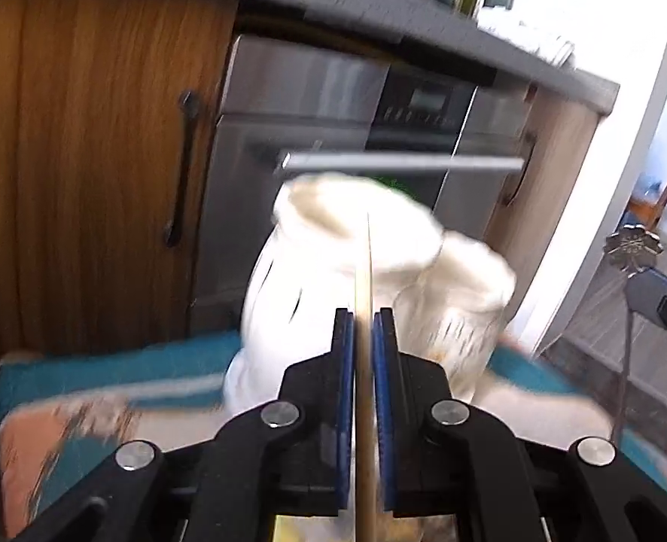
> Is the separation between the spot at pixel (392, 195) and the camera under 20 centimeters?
nope
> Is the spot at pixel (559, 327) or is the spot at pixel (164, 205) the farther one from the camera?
Between the spot at pixel (559, 327) and the spot at pixel (164, 205), the object deeper in the scene is the spot at pixel (559, 327).
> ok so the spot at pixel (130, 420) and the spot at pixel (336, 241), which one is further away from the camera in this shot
Comparing the spot at pixel (336, 241) and the spot at pixel (130, 420), the more distant object is the spot at pixel (130, 420).
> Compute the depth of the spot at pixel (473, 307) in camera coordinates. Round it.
The spot at pixel (473, 307) sits 26 centimeters from the camera.
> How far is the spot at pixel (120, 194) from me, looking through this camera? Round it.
The spot at pixel (120, 194) has a depth from the camera of 38 centimeters.
